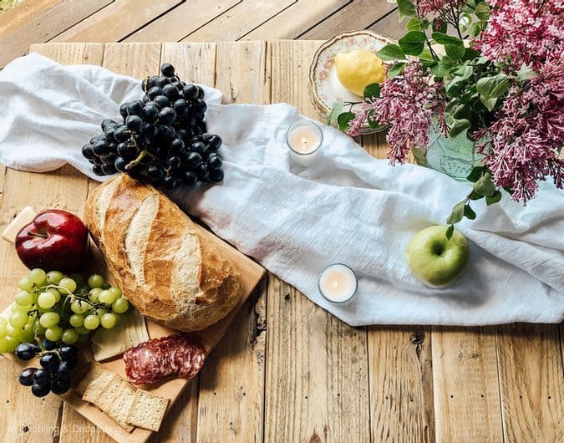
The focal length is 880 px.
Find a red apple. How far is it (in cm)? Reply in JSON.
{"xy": [53, 241], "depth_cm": 110.9}
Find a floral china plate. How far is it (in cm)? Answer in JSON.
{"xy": [328, 72], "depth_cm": 120.8}
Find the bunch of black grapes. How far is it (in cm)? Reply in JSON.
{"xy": [160, 137], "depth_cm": 108.2}
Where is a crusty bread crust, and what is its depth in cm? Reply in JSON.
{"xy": [166, 256], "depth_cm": 108.7}
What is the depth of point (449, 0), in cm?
87.8
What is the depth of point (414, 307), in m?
1.142
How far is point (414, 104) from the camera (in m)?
0.874
